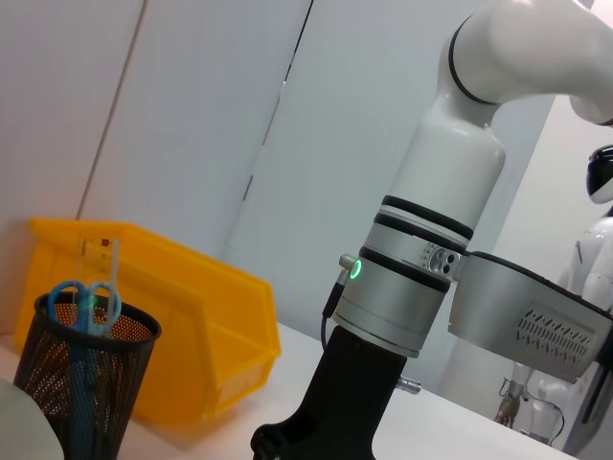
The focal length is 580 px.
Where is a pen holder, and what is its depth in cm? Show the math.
Location: (80, 383)
Endpoints: (20, 360), (137, 393)
Span in the image = √((137 - 20)² + (393 - 360)²) = 122 px
True span ≈ 7.5 cm
Distance = focal length · true span / span in the image = 580 · 7.5 / 122 = 35.7 cm
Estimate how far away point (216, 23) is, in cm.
70.1
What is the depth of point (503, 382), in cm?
266.4
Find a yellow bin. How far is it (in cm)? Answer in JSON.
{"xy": [192, 316], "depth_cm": 46.5}
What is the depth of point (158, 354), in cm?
47.9
